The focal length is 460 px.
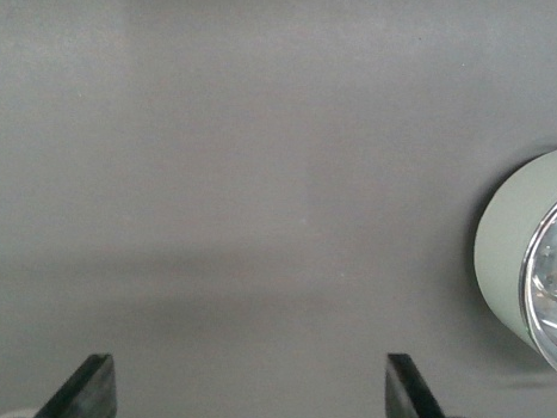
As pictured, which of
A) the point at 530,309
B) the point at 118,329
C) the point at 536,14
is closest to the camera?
the point at 530,309

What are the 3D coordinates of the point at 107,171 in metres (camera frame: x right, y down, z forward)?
(-0.210, -0.046, 0.564)

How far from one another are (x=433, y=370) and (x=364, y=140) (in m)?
0.32

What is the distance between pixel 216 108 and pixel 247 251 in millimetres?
180

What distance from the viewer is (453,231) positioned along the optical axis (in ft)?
1.89

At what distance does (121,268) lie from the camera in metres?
0.59

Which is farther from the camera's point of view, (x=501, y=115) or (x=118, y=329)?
(x=118, y=329)

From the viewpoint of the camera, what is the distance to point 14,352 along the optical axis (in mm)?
613

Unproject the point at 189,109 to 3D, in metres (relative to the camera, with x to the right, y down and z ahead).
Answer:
(-0.107, -0.119, 0.549)

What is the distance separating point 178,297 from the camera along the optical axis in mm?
597

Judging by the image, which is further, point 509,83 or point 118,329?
point 118,329

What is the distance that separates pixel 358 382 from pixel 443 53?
1.410 feet

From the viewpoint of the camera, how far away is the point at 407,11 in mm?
526

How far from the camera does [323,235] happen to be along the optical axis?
579mm

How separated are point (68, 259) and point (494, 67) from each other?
57.2 cm

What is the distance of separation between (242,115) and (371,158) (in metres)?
0.16

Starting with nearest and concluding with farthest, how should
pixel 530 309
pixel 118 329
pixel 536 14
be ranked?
pixel 530 309 → pixel 536 14 → pixel 118 329

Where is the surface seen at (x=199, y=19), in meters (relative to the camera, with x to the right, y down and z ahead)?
(-0.091, -0.218, 0.529)

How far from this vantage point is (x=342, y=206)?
22.50 inches

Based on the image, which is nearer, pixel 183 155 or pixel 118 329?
pixel 183 155

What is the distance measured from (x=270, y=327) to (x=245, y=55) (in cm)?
34.2

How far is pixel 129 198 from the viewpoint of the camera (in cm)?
57.1

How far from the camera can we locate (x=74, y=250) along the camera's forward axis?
0.58 meters
